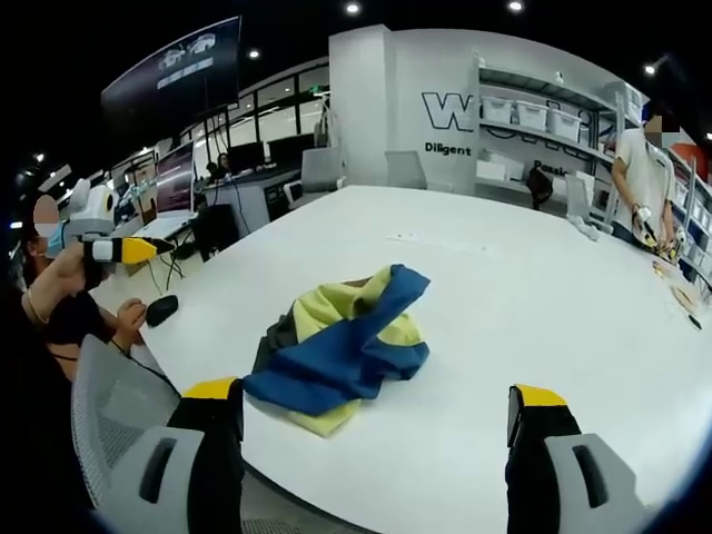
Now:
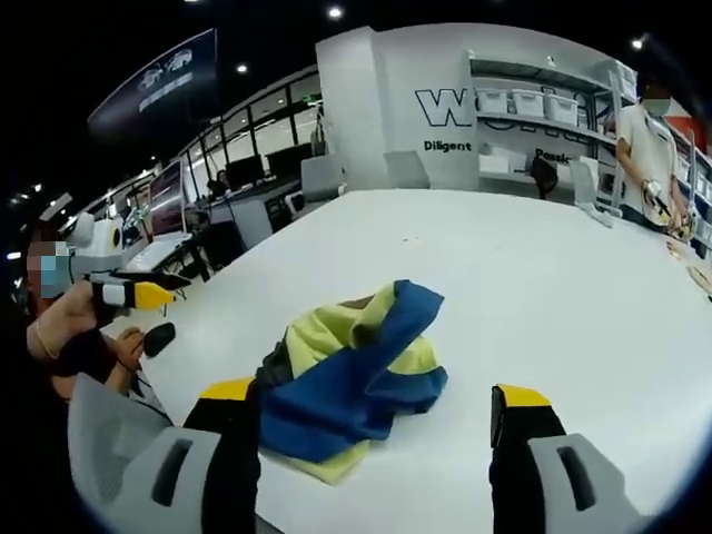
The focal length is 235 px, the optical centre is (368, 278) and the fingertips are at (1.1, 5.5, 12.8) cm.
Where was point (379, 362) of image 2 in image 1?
[375, 325]
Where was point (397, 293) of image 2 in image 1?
[393, 274]
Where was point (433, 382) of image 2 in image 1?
[417, 353]
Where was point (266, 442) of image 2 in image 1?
[268, 397]
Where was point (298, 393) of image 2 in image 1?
[301, 355]
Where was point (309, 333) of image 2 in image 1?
[314, 305]
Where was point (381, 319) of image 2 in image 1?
[378, 294]
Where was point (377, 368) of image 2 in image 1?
[373, 331]
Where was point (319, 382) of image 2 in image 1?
[320, 346]
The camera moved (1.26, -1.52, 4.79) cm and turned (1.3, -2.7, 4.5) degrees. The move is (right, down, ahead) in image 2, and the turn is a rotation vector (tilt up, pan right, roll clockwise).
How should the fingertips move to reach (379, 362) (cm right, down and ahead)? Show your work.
Match in image 1: (375, 325)
Lens distortion: too large to triangulate
Estimated depth ≈ 17.3 cm
Right of the camera ≈ 0.8 cm
Down from the camera ≈ 6.4 cm
Offset = (right, down, depth) - fingertips = (0.8, 6.4, 17.3) - (1.1, 5.5, 12.8) = (-0.3, 0.9, 4.5) cm
Between the fingers? no
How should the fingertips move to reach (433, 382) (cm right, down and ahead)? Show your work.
Match in image 1: (417, 353)
Lens distortion: too large to triangulate
Estimated depth ≈ 22.7 cm
Right of the camera ≈ 6.9 cm
Down from the camera ≈ 11.0 cm
Offset = (right, down, depth) - fingertips = (6.9, 11.0, 22.7) - (1.1, 5.5, 12.8) = (5.8, 5.5, 9.9) cm
Between the fingers? no
